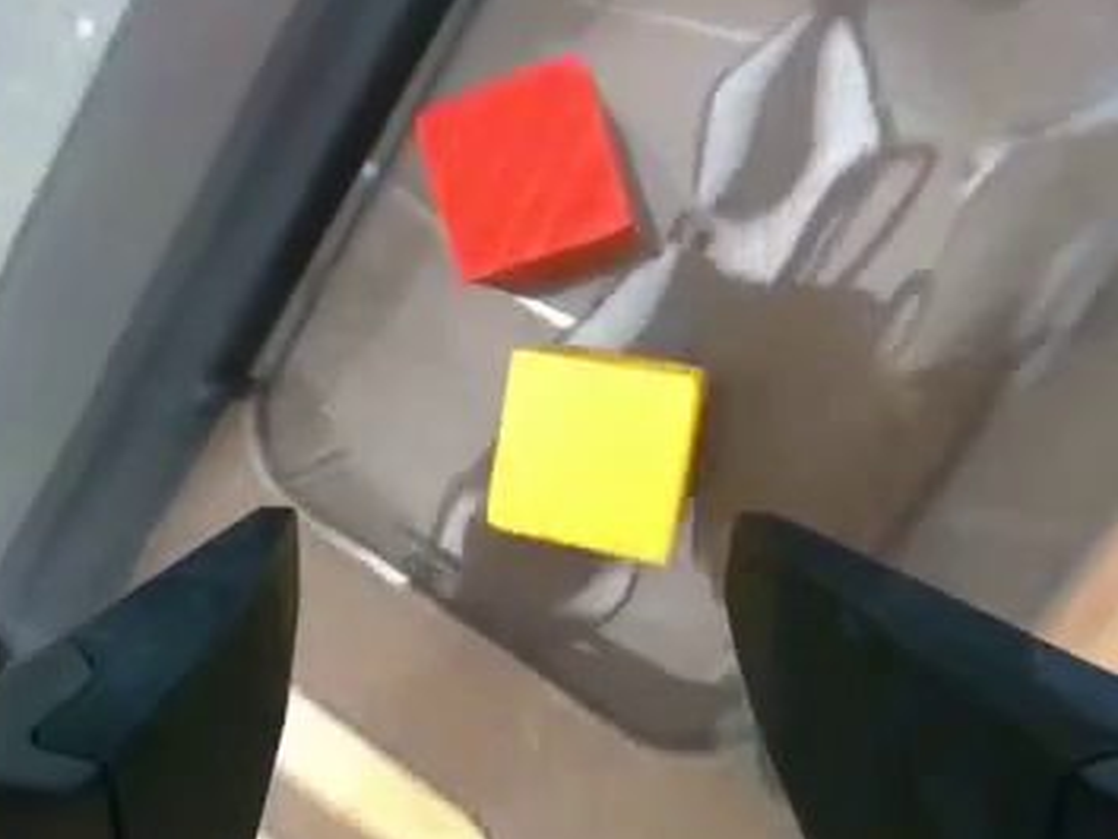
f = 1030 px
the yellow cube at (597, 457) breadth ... 3.1 cm
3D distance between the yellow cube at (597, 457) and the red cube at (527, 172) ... 4.6 cm
